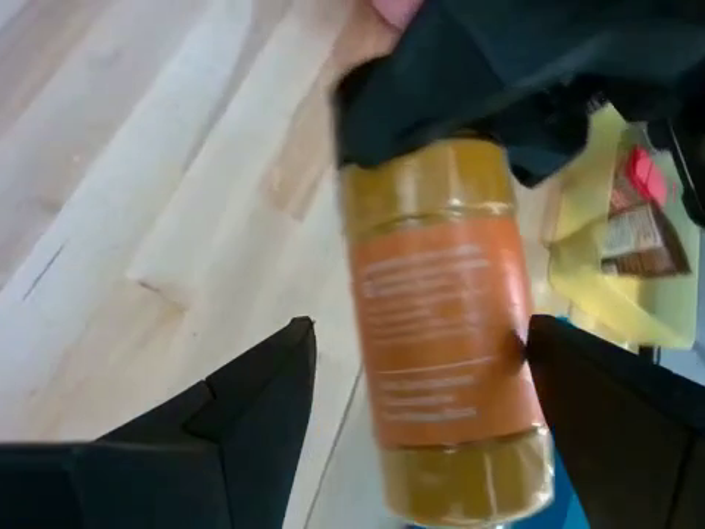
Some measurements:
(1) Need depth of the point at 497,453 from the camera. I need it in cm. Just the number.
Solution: 10.2
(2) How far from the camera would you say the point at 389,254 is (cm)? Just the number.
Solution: 11.0
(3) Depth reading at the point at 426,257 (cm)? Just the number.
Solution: 10.7
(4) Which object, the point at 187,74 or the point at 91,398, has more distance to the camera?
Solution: point at 187,74
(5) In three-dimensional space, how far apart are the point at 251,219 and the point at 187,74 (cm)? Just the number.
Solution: 10.9
